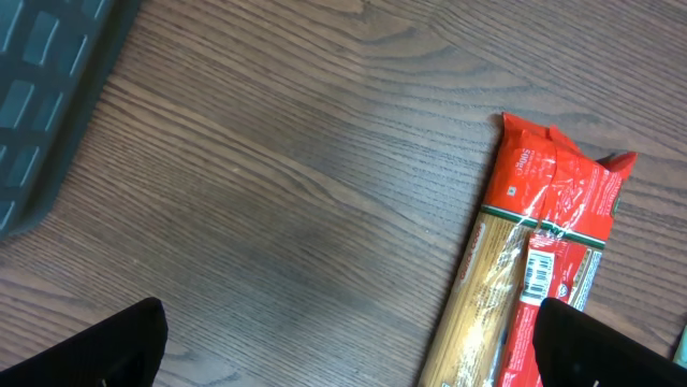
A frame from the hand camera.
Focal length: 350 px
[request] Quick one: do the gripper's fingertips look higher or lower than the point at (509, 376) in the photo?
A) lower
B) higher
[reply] B) higher
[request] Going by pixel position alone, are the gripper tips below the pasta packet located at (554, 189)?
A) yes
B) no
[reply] A) yes
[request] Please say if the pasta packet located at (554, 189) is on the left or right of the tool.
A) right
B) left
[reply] A) right
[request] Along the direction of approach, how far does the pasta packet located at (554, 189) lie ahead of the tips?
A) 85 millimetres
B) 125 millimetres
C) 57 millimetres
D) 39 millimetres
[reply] B) 125 millimetres
